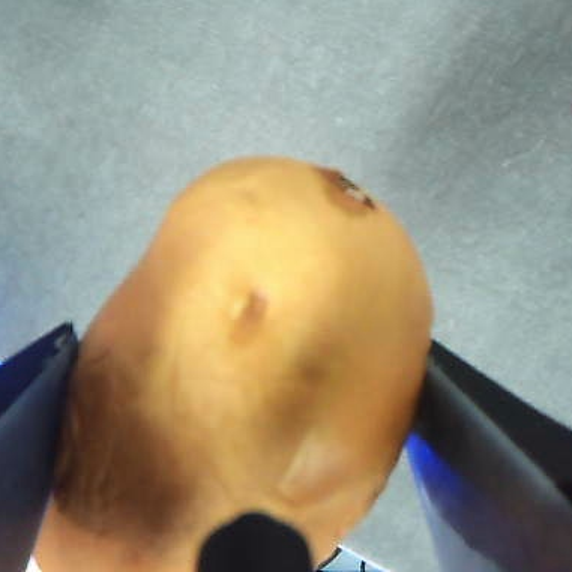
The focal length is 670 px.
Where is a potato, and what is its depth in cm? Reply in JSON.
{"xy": [249, 349], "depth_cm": 9.0}
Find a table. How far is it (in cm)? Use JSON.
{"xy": [535, 48], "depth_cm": 33.6}
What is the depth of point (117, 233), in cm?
35.3
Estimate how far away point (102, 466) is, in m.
0.097
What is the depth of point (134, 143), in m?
0.350
